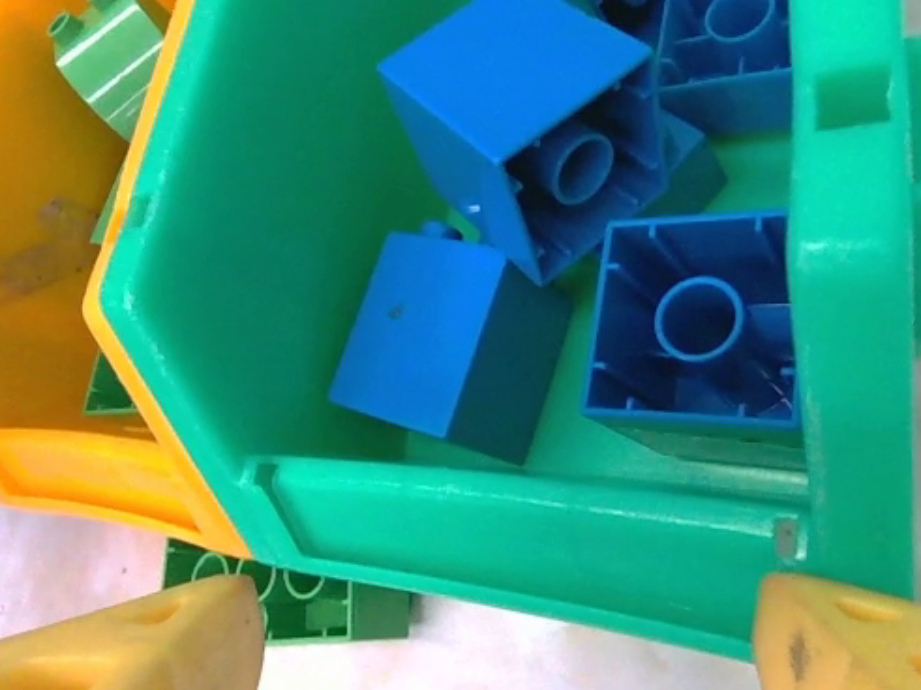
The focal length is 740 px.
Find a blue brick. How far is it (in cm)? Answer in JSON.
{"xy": [454, 340], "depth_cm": 14.0}
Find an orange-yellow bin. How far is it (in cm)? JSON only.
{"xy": [15, 162], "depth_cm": 21.4}
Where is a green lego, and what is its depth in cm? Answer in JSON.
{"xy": [308, 608], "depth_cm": 16.3}
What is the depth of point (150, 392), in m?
0.130
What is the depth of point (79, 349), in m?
0.227
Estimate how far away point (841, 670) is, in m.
0.073
